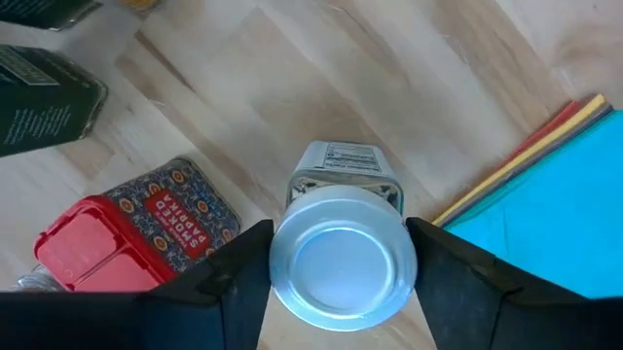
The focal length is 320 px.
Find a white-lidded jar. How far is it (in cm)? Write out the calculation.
Pixel: (343, 251)
Endpoints: (343, 185), (343, 331)
Size in the image = 331 − 185 = 146 px
Actual size ≈ 4.2 cm
Distance = focal length × actual size ÷ size in the image = 320 × 4.2 ÷ 146 = 9.2 cm
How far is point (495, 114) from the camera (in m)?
0.18
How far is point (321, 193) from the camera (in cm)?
9.0
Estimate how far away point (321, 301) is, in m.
0.09
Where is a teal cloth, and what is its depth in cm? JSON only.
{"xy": [546, 223], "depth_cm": 17.4}
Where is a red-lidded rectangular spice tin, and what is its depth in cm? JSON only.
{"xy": [137, 232], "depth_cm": 13.4}
